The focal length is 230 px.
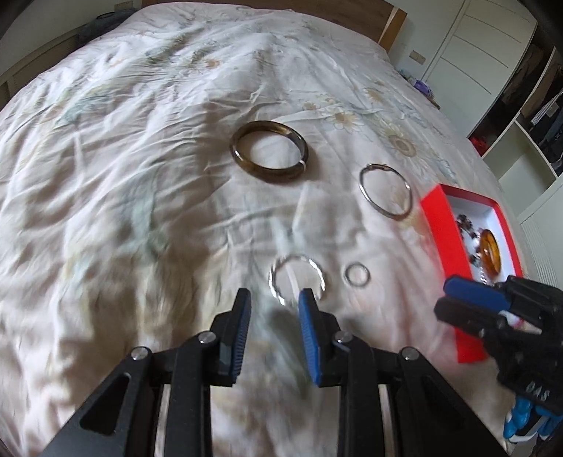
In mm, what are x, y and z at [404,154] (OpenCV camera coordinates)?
(186, -113, 292)

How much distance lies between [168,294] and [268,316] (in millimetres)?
64

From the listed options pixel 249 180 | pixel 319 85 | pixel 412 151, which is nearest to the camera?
pixel 249 180

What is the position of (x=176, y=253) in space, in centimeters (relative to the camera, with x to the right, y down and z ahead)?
(-6.6, 1.5, 13.1)

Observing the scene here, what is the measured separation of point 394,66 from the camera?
4.559ft

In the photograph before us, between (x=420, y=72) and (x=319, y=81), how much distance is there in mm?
1959

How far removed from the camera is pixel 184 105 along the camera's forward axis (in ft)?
0.62

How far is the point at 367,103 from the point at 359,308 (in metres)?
0.39

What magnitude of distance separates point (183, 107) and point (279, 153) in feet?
0.36

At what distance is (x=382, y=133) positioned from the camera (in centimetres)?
30.8

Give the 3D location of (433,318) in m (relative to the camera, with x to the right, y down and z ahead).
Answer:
(0.149, 0.086, 0.171)

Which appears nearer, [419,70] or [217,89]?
[217,89]

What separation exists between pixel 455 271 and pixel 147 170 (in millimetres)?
297

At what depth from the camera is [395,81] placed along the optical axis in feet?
2.31

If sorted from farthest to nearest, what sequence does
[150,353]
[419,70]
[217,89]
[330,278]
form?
[419,70] > [217,89] > [330,278] > [150,353]

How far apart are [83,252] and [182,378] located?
0.11m

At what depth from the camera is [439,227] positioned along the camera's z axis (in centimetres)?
21.0

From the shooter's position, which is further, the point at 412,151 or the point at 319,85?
the point at 319,85

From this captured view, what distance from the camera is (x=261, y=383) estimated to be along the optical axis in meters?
0.11

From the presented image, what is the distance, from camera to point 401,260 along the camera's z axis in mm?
186

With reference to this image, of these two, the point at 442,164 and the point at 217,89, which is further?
the point at 442,164

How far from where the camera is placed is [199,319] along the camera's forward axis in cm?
12.3

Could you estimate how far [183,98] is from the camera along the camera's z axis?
20.2 cm
